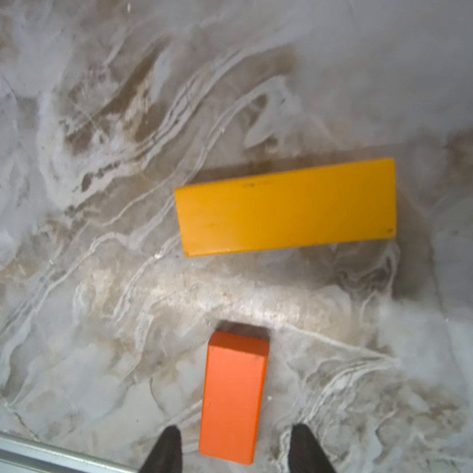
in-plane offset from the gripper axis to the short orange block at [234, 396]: 2 millimeters to the left, then 42 millimeters down
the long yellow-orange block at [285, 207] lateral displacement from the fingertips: 19 millimeters to the right
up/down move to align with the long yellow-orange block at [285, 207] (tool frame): 43 millimeters up
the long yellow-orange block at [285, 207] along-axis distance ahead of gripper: 68 millimeters
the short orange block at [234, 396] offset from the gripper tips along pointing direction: 53 millimeters
